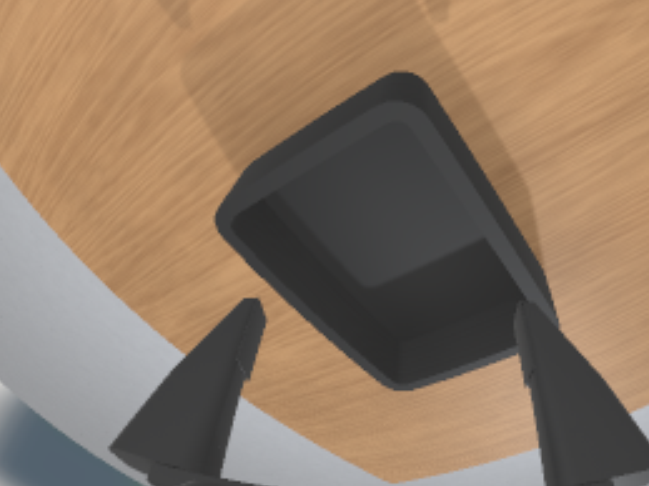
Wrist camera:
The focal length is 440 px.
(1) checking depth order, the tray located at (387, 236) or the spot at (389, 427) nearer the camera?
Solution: the tray located at (387, 236)
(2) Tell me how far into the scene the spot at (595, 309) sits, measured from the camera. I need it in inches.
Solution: approx. 7.4 in
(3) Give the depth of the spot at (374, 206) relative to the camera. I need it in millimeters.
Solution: approx. 169 mm
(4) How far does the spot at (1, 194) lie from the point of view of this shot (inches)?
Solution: approx. 61.8 in
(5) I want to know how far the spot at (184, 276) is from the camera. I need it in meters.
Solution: approx. 0.225 m
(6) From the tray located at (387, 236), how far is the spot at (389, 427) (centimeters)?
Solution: approx. 17.1 cm
